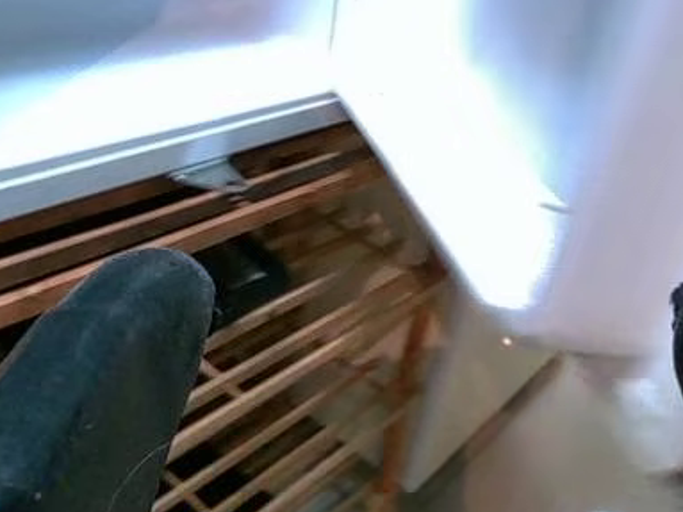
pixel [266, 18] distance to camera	0.619 m
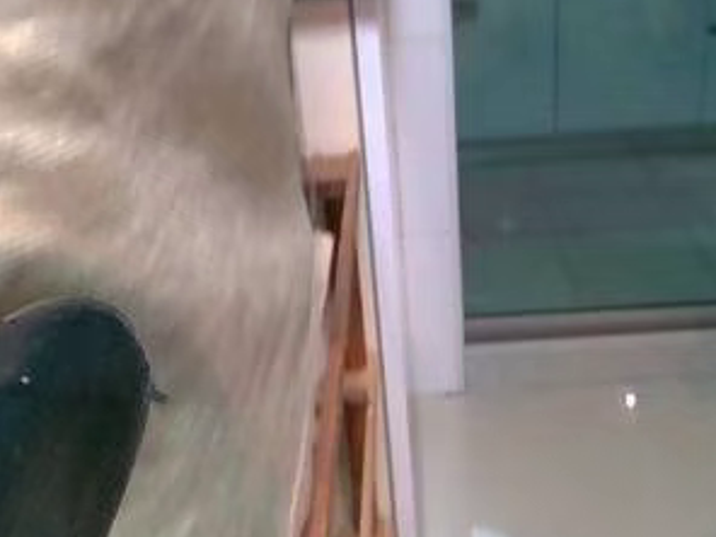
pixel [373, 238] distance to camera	0.750 m
